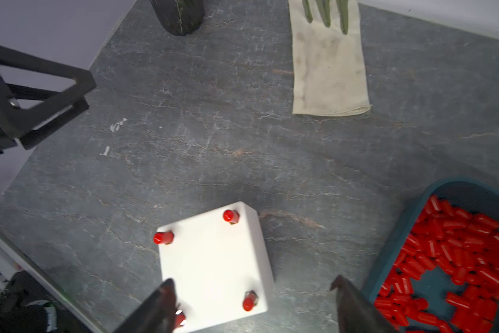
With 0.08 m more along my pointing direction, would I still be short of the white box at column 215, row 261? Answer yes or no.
yes
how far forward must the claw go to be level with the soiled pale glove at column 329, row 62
About 35.5 cm, forward only.
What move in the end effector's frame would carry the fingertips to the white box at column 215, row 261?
Go 4.4 cm left, 9.1 cm down and 10.0 cm forward.
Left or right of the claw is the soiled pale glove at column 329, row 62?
Going by the photo, right.
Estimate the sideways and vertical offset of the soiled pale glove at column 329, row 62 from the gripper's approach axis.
It's 13.2 cm right and 9.2 cm up.
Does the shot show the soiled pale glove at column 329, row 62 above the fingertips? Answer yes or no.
Yes.
